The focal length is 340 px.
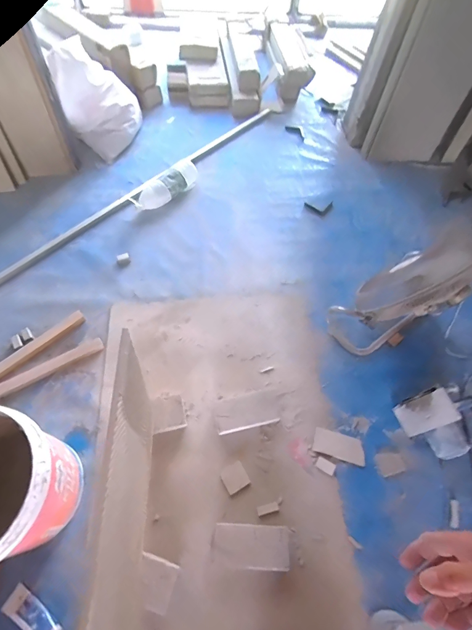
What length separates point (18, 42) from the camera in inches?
44.27

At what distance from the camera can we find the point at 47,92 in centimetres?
126.2

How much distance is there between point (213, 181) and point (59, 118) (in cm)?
63.5

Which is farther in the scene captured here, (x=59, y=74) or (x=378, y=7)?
(x=378, y=7)

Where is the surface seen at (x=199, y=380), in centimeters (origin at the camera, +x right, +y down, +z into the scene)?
(-11.5, 20.7, 109.9)

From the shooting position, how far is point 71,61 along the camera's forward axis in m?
1.248

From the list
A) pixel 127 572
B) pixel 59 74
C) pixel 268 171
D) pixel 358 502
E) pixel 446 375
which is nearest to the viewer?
pixel 127 572

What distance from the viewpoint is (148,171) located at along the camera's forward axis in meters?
1.542

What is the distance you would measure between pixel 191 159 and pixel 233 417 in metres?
1.056

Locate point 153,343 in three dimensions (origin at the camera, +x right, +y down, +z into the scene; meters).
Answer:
(-0.275, 0.095, 1.143)

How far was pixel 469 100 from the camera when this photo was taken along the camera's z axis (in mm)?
1343

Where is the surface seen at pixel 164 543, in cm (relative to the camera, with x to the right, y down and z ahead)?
(-18.1, 58.2, 87.8)

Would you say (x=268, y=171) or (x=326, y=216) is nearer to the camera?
(x=326, y=216)

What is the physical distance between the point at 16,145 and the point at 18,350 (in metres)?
0.837

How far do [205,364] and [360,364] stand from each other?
51.8 cm

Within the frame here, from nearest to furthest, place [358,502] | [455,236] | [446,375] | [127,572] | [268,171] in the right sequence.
[127,572]
[358,502]
[446,375]
[455,236]
[268,171]

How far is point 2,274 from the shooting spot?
1.230m

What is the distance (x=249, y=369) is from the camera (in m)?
1.142

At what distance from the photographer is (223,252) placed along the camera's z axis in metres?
1.325

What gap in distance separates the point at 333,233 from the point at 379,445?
785 mm

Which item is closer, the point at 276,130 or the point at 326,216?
the point at 326,216

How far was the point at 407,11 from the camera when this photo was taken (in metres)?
1.118

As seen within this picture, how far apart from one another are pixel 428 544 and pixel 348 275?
104.8 centimetres
